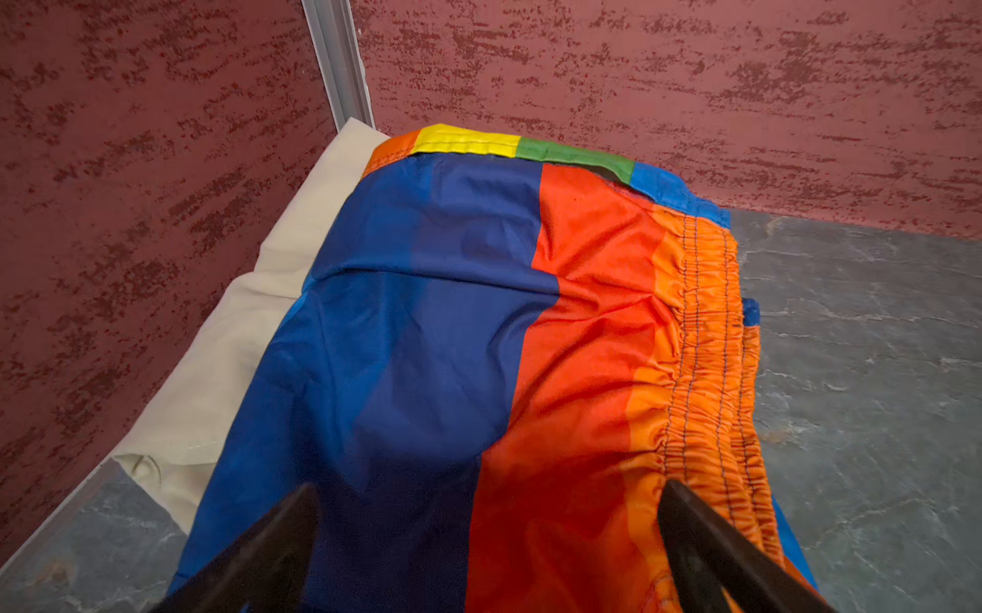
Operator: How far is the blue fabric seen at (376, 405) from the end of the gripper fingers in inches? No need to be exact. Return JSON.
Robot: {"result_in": 3}
